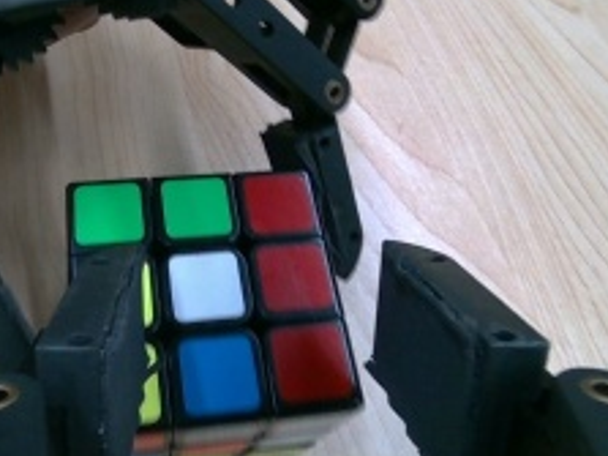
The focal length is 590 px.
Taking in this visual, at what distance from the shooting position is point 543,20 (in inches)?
10.83

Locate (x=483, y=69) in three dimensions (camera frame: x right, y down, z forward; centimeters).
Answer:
(7.0, -6.3, 25.2)

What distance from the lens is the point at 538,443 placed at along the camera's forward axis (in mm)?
75

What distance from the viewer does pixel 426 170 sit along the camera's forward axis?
0.722 ft

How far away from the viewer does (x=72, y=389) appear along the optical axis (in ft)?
0.211

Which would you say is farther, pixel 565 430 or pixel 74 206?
pixel 74 206

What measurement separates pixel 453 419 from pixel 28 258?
0.139m

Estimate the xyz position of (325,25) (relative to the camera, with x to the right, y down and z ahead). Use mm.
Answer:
(5, -51, 154)

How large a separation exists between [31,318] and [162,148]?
0.239 ft

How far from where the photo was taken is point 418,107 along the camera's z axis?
0.235 metres

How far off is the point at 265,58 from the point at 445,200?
106 mm

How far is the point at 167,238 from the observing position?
0.125 m

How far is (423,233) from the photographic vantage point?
20.7 centimetres

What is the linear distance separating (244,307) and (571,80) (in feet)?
0.644

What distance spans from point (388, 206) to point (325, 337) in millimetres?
96

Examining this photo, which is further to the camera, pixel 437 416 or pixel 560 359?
pixel 560 359

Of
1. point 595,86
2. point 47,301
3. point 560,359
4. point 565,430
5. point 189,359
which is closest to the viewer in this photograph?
point 565,430

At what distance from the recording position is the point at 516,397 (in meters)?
0.075

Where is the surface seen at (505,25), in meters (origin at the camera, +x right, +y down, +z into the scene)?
(0.084, -0.085, 0.268)

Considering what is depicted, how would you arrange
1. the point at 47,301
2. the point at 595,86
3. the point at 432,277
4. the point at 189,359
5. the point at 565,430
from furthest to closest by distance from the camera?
the point at 595,86, the point at 47,301, the point at 189,359, the point at 432,277, the point at 565,430

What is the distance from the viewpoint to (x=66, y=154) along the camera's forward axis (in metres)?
0.192

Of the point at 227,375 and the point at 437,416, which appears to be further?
the point at 227,375

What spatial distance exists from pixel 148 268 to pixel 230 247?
0.019 metres
